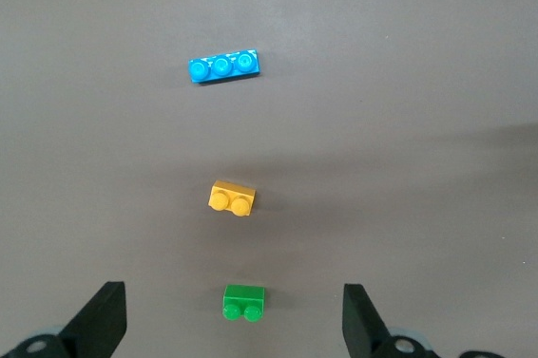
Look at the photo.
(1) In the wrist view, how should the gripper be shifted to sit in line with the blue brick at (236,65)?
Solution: left 2.2 cm, then up 14.9 cm
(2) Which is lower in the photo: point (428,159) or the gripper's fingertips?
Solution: the gripper's fingertips
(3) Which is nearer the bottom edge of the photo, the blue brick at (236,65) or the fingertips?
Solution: the fingertips
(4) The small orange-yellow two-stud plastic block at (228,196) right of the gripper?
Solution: no
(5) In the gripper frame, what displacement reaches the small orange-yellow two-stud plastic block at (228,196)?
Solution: left 3.5 cm, then down 3.3 cm, then forward 36.7 cm
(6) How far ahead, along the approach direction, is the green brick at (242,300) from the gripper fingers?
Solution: about 38.8 cm
